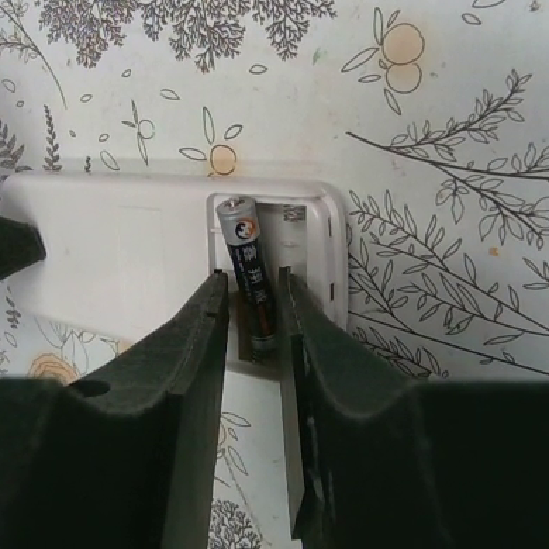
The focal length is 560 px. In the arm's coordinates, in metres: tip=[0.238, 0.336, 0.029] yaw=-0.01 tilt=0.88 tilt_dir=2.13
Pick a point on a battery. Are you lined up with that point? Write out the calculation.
Battery: at (238, 218)
Spot straight below the gripper: (251, 288)
Gap right in the picture ≈ -0.001 m
Gap up in the picture ≈ 0.020 m
Picture right, in the arm's axes = (cos(yaw), sin(yaw)) = (cos(-0.01), sin(-0.01)) = (1.000, -0.010)
Picture up, in the arm's axes = (-sin(yaw), cos(yaw)) = (0.010, 1.000)
Move = gap right × picture right + gap up × picture up = -0.001 × (1.000, -0.010) + 0.020 × (0.010, 1.000) = (-0.001, 0.020) m
Goal = tip + move = (0.238, 0.336) + (-0.001, 0.020) = (0.237, 0.356) m
Length of the move = √((-0.001)² + 0.020²) = 0.02002 m
Lined up (within 0.02 m)? 0.02002 ≥ 0.02, so no
